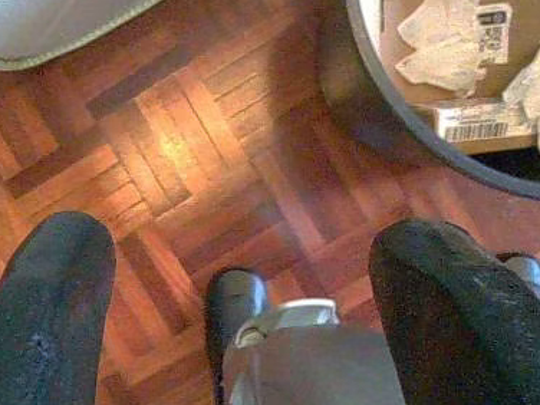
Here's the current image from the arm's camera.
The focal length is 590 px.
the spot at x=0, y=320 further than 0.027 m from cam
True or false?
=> True
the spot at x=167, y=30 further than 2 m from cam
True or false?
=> False
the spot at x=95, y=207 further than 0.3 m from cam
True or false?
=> True
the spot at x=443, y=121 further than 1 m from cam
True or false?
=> False
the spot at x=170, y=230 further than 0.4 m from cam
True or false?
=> True
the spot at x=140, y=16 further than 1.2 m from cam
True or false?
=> False
